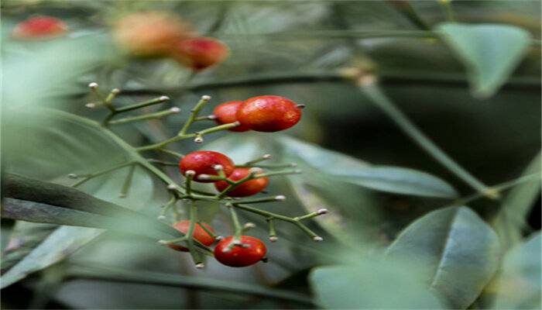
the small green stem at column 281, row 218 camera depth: 15.0 centimeters.
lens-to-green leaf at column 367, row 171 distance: 18.6 centimeters.
